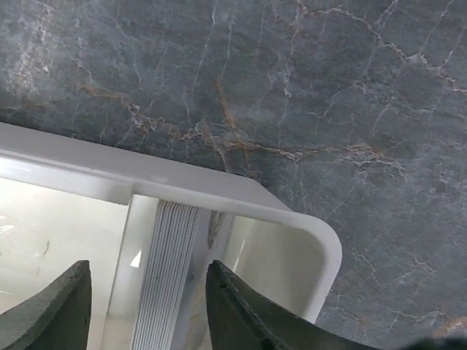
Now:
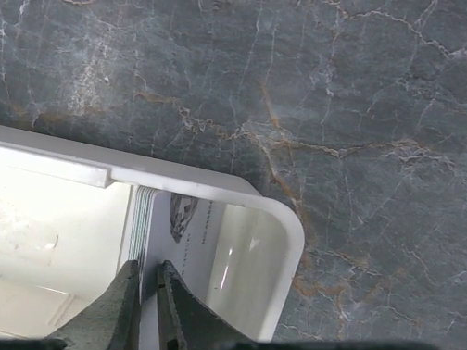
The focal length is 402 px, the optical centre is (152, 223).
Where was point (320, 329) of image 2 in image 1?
hidden
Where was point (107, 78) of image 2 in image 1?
[46, 68]
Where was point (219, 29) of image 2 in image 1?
[171, 18]
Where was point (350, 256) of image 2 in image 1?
hidden
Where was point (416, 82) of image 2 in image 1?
[373, 86]
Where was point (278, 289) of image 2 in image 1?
moved
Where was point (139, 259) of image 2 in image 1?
moved
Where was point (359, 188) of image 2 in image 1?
[314, 192]
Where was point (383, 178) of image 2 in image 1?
[337, 182]
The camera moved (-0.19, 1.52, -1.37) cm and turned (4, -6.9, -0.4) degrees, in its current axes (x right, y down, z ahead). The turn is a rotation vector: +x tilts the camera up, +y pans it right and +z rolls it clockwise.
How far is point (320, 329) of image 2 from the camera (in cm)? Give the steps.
Match in image 1: hidden, so can't triangulate
Depth ~ 20.9 cm
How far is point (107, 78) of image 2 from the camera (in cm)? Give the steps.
Match in image 1: (46, 68)
Lens distortion: small
Corrected for the turn = (46, 68) rotated by (-4, 6.9, 0.4) degrees = (99, 102)
Shift in y = 102 - 78 = 24 px
Pixels from centre = 102 - 223 = -121 px
Depth = (focal length * move down - pixels from centre * move ahead) / shift = (402 * 1.52 - (-121) * (-1.37)) / 24 = (611.04 - 165.77) / 24 = 445.27 / 24 = 18.6 cm
